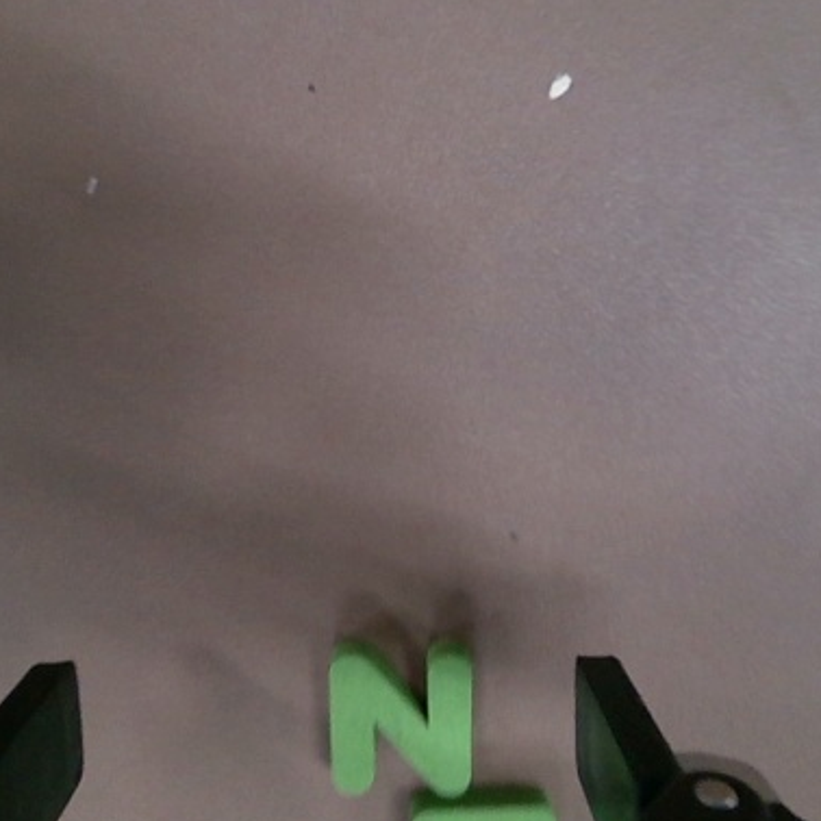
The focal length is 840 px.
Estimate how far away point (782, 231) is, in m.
0.16
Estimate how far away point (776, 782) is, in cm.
18.0
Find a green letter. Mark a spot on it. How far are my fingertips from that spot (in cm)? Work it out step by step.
Where the fingertips would meet: at (327, 674), depth: about 16.4 cm
Green letter: at (370, 700), depth: about 17.1 cm
Ahead = object depth - fingertip depth = 17.1 - 16.4 = 0.7 cm
Right of the fingertips: about 0.8 cm
Down from the fingertips: about 0.8 cm
Total distance = sqrt(ahead^2 + right^2 + down^2) = sqrt(0.7^2 + 0.8^2 + 0.8^2) = 1.3 cm
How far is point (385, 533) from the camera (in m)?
0.17
